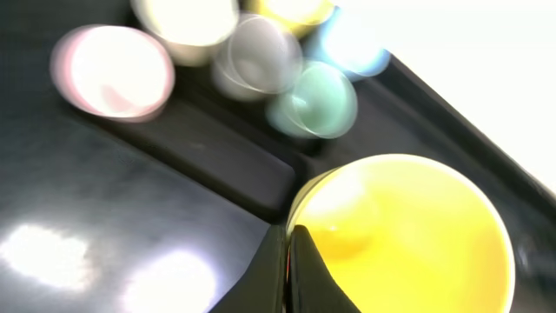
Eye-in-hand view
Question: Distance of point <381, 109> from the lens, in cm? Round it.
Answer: 41 centimetres

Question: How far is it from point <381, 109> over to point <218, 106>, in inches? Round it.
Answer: 9 inches

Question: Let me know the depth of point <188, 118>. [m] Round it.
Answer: 0.32 metres

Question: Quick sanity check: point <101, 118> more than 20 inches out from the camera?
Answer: nope

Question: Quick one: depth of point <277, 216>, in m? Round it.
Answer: 0.35 metres

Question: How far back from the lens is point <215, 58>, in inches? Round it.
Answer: 10 inches

